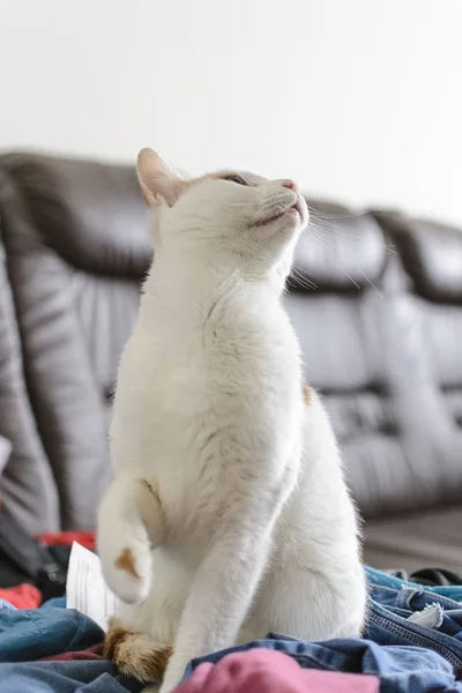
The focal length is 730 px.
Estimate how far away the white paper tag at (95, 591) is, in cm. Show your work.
Edge pixels: (74, 541), (105, 631)
Actual size ≈ 12.6 cm
Size in pixels = √((105 - 74)² + (631 - 541)²) = 95 px
Distance from the camera = focal length × actual size / size in pixels = 730 × 12.6 / 95 = 96.8 cm
